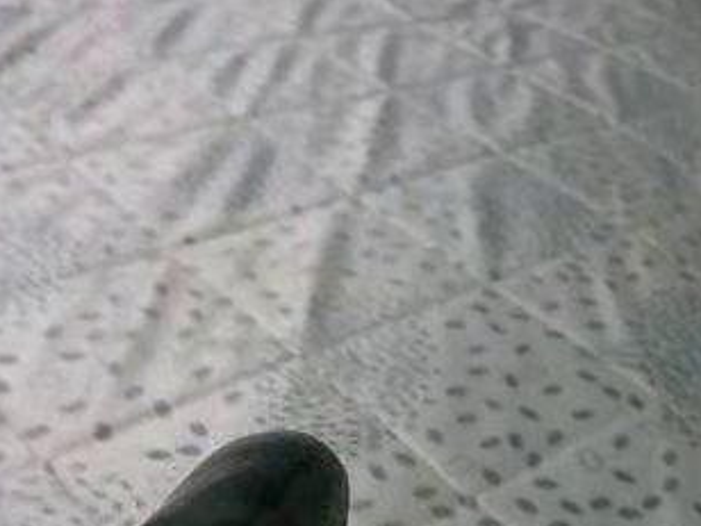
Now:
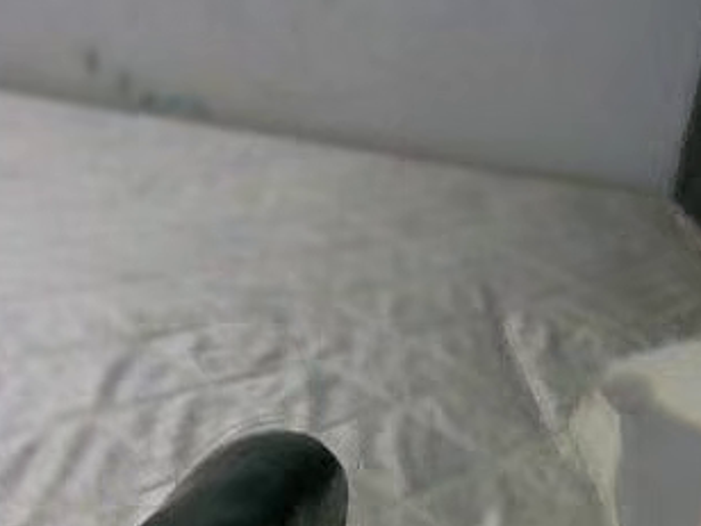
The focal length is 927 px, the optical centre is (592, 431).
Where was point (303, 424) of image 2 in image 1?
[507, 58]
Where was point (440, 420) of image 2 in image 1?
[648, 63]
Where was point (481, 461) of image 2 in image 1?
[695, 99]
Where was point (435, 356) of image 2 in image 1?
[636, 13]
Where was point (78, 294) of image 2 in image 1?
out of view
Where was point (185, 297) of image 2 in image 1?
out of view
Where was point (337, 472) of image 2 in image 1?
on the gripper
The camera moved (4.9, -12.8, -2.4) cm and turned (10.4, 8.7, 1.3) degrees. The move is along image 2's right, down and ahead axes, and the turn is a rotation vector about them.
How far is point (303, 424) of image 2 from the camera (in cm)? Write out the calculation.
In image 1: (507, 58)
Lens distortion: small
Corrected for the turn = (507, 58) rotated by (-10.4, -8.7, -1.3) degrees = (364, 239)
Parallax in y = 239 - 424 = -185 px
Pixels from centre = 239 - 431 = -192 px
Depth = (focal length × move down - pixels from centre × move ahead) / parallax = (927 × (-12.8) - (-192) × (-2.4)) / (-185) = (-11865.6 - 460.8) / (-185) = -12326.4 / (-185) = 66.6 cm
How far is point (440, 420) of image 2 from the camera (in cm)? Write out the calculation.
In image 1: (648, 63)
Lens distortion: small
Corrected for the turn = (648, 63) rotated by (-10.4, -8.7, -1.3) degrees = (501, 247)
Parallax in y = 247 - 420 = -173 px
Pixels from centre = 247 - 431 = -184 px
Depth = (focal length × move down - pixels from centre × move ahead) / parallax = (927 × (-12.8) - (-184) × (-2.4)) / (-173) = (-11865.6 - 441.6) / (-173) = -12307.2 / (-173) = 71.1 cm
